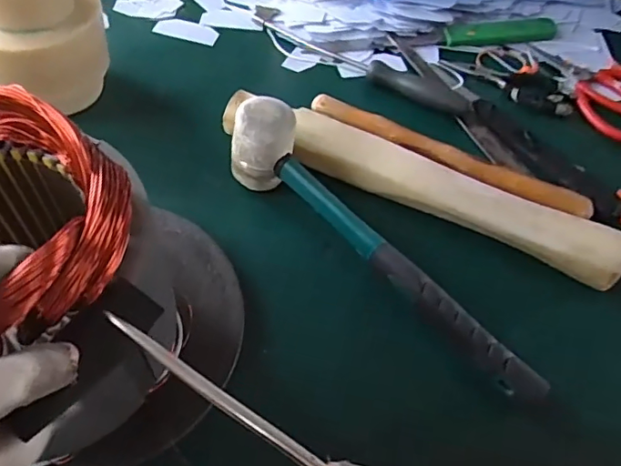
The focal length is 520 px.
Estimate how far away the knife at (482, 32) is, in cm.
55.8
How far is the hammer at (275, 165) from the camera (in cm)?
37.7
